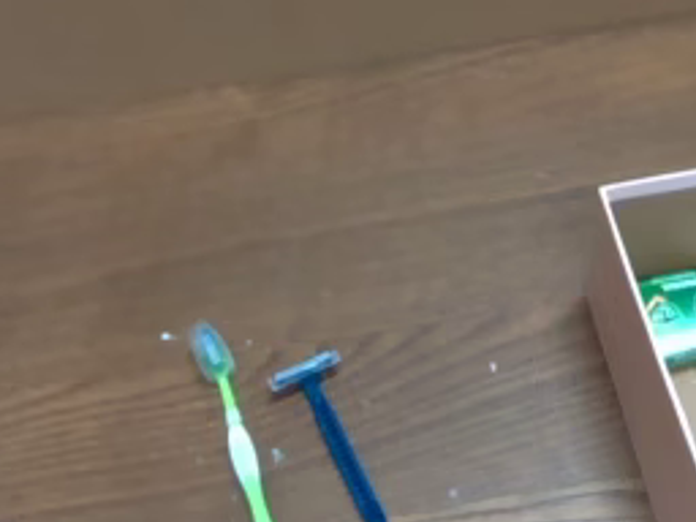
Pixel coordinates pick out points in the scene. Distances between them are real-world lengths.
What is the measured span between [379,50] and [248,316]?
0.252 meters

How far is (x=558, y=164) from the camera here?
0.616 metres

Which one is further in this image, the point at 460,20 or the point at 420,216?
the point at 460,20

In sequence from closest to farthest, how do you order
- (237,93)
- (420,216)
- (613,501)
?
(613,501) < (420,216) < (237,93)

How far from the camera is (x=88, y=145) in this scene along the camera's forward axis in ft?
2.293

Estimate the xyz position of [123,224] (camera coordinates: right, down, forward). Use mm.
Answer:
(-156, -26, 644)

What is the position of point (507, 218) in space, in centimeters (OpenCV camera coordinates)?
(10.9, -2.9, 59.4)

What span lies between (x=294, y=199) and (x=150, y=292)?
117mm

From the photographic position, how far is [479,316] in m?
0.551

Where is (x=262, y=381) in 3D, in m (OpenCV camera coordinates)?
(-0.051, 0.074, 0.547)

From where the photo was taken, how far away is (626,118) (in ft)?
2.078

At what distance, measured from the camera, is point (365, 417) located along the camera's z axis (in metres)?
0.521

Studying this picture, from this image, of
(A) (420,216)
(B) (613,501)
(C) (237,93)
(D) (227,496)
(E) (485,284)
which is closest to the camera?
(B) (613,501)

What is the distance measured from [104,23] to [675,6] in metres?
0.439

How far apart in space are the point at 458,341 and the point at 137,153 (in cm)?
29.6

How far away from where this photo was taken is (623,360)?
0.470 meters

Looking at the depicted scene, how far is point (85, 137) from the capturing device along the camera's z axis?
0.706m

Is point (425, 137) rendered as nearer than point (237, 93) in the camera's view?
Yes

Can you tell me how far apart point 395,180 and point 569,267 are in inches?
5.63

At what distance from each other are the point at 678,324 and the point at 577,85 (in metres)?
0.243

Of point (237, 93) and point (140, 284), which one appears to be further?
point (237, 93)

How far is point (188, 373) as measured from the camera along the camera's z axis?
55.9 cm

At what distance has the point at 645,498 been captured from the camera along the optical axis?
463 mm
